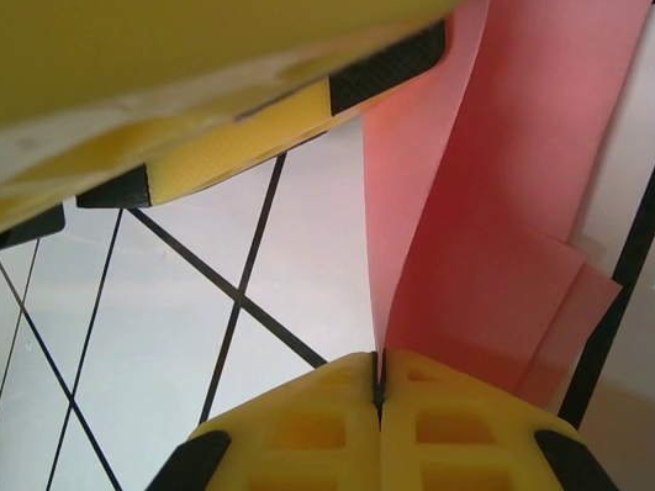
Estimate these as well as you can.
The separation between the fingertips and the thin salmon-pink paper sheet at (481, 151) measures 50mm.
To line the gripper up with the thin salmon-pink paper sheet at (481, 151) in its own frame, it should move 21mm to the right and 37mm up.
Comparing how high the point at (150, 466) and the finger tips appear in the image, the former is lower.
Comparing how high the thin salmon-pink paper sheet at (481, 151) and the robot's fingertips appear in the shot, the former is higher.
